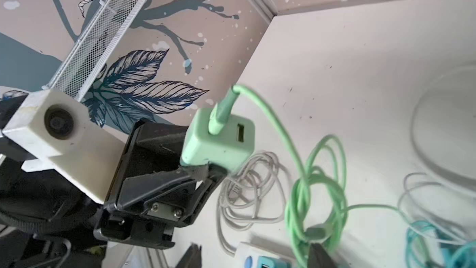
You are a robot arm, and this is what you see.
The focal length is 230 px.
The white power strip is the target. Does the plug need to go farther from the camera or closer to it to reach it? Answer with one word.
farther

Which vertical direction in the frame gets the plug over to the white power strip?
down

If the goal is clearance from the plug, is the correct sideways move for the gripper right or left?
right

